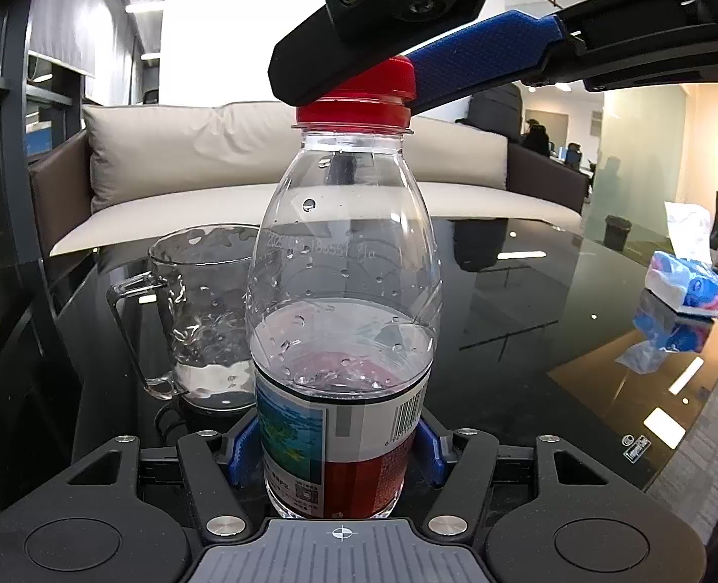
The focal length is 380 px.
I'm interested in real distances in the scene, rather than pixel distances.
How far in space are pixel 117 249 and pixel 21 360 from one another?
0.33 m

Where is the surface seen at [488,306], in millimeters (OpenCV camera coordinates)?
(145, 15, 408)

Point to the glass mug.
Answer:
(195,316)

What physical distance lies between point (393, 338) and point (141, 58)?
756.4 centimetres

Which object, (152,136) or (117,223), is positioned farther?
(152,136)

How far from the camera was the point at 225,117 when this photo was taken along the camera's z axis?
4.259 feet

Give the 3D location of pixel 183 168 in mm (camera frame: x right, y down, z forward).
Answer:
(-640, -472, 1245)

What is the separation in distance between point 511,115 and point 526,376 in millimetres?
2210

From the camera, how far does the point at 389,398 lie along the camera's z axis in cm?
10.0

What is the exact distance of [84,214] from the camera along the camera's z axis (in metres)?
1.05

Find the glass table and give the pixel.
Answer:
(533, 327)

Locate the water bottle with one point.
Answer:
(344, 296)

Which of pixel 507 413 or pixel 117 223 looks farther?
pixel 117 223

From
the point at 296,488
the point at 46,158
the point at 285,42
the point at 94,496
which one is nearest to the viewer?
the point at 94,496

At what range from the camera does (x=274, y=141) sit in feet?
4.62

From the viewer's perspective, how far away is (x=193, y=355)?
0.20m

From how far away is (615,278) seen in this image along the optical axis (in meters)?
0.57

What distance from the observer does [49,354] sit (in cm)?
25.7

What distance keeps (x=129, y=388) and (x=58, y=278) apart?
1.092 feet

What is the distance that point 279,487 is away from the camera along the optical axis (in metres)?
0.12
